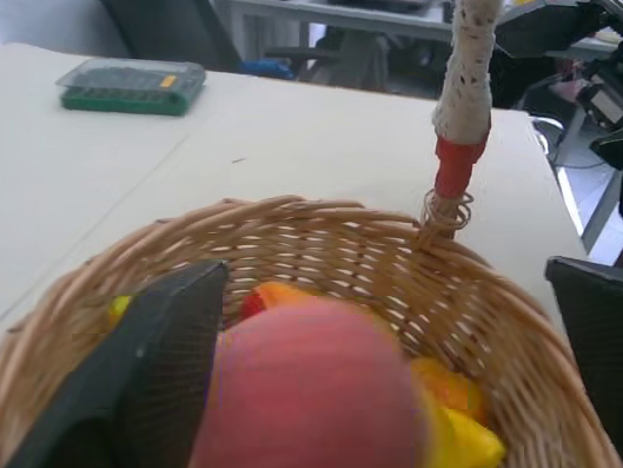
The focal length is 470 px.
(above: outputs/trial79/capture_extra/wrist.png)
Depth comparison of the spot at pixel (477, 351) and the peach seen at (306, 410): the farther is the spot at pixel (477, 351).
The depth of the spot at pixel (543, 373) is 0.182 m.
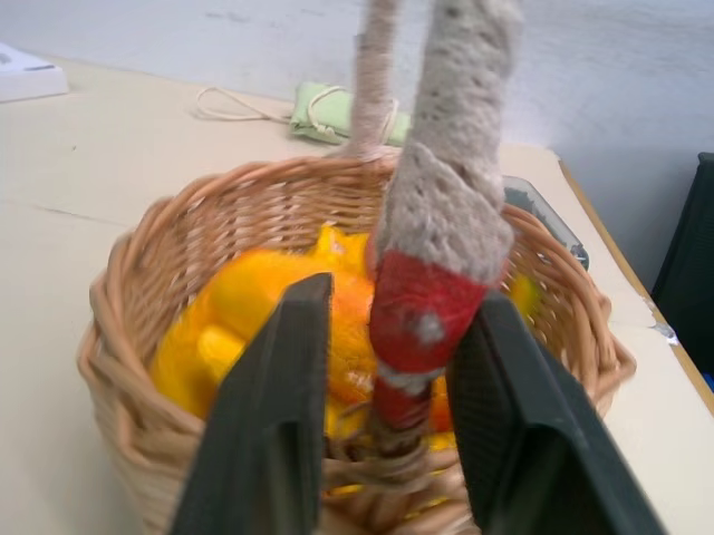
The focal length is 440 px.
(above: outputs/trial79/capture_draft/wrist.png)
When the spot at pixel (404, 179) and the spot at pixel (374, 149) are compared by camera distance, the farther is the spot at pixel (374, 149).
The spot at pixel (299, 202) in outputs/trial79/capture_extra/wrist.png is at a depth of 0.223 m.
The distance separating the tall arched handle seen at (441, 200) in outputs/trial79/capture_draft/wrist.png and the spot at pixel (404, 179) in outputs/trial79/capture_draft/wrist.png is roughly 0.007 m.
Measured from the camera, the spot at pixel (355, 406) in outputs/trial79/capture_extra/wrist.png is 0.107 m away.
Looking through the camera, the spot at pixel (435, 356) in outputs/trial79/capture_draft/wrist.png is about 0.072 m away.
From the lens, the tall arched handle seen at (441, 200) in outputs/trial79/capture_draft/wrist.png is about 0.064 m away.
